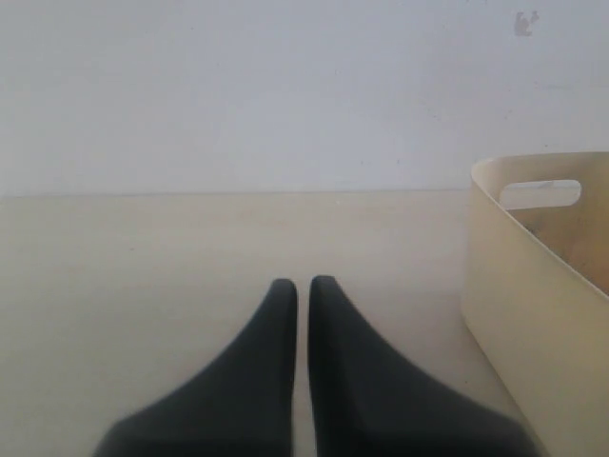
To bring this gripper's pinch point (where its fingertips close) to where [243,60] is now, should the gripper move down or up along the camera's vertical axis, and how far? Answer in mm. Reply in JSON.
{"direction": "up", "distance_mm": 222}

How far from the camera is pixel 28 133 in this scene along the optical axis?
0.66 meters

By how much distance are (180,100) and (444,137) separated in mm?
374

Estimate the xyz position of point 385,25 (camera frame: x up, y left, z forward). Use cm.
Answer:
(22.7, -10.3, 58.7)

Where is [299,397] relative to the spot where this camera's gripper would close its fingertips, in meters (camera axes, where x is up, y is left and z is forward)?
(-0.092, 0.004, 0.188)

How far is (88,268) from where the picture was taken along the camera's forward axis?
0.53 metres

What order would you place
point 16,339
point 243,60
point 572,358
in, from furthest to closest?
point 243,60 → point 16,339 → point 572,358

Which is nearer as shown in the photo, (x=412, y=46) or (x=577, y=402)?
(x=577, y=402)

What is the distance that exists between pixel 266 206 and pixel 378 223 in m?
0.16

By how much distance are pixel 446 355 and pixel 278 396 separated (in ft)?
1.19

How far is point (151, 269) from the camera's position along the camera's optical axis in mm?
520

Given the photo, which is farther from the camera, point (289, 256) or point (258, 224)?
point (258, 224)

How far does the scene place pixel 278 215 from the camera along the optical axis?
638 mm

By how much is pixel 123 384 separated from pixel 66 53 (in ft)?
1.42

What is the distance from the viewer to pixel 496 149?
68.4 centimetres

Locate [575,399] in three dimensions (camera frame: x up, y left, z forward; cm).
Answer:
(-10.9, -15.5, 27.0)

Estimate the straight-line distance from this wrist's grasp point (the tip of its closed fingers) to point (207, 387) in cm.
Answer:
5.5

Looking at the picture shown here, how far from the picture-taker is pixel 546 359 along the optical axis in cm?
29.2

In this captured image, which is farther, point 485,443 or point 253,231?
point 253,231

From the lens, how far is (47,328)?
0.44 meters

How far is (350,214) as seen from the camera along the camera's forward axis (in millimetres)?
636

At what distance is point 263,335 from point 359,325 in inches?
0.74

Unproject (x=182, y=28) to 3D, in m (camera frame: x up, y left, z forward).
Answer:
(0.222, 0.150, 0.586)

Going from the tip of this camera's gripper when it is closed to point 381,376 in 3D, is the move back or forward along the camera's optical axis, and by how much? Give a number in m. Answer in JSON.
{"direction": "back", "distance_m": 0.047}

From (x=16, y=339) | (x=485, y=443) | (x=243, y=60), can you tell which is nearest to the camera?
(x=485, y=443)

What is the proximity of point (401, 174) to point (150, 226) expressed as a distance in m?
0.36

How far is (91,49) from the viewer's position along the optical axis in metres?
0.60
